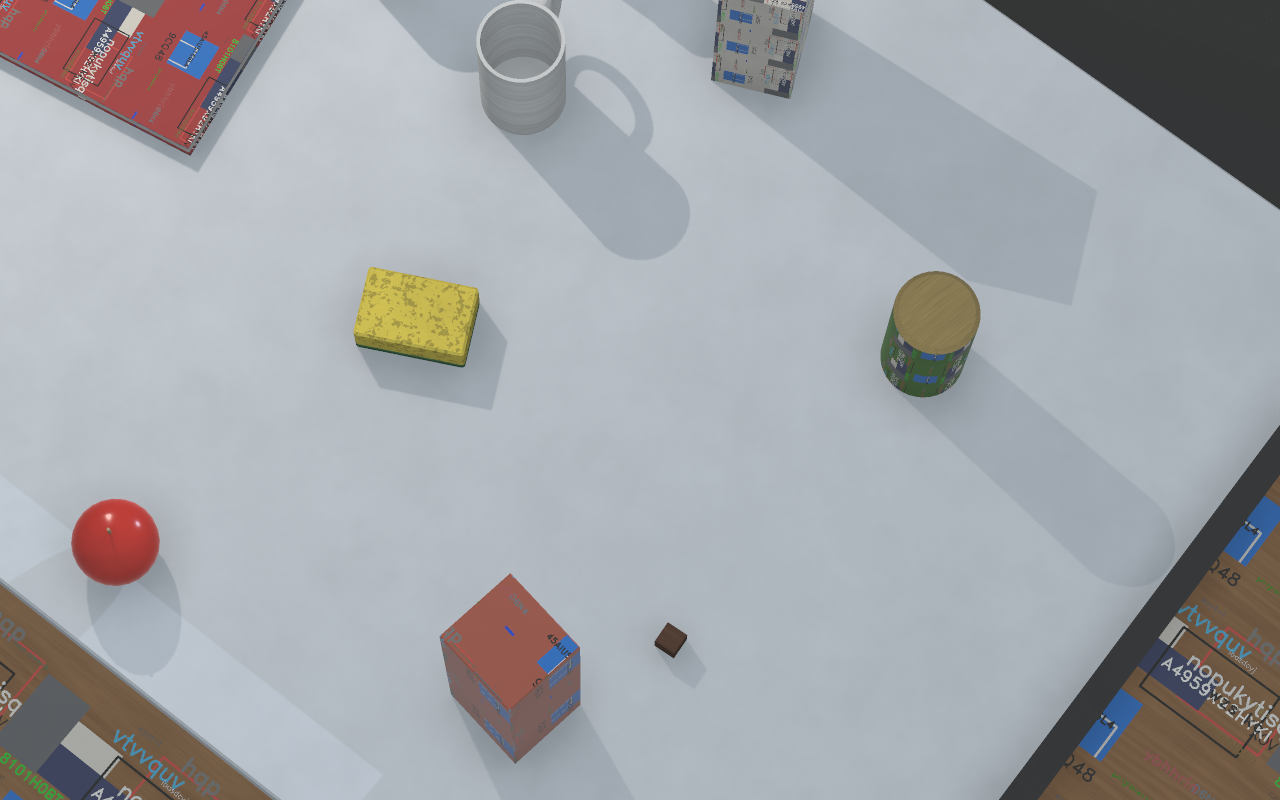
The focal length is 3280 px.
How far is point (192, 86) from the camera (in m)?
2.622
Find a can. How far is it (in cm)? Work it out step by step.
Position in the image: (929, 333)
Opposite edges: (889, 320), (970, 347)
Span in pixels = √((970 - 889)² + (347 - 320)²) = 85 px
Real span ≈ 6.4 cm
Distance from the camera = focal length · real span / span in pixels = 3280 · 6.4 / 85 = 247.0 cm
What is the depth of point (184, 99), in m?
2.619
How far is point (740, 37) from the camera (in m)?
2.549
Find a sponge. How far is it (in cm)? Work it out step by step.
Position in the image: (416, 317)
Opposite edges: (360, 305), (473, 328)
Span in pixels = √((473 - 360)² + (328 - 305)²) = 115 px
Real span ≈ 9.0 cm
Distance from the camera = focal length · real span / span in pixels = 3280 · 9.0 / 115 = 256.7 cm
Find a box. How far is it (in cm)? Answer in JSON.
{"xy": [512, 668], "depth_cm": 229.6}
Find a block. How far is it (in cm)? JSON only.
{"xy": [670, 640], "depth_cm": 249.8}
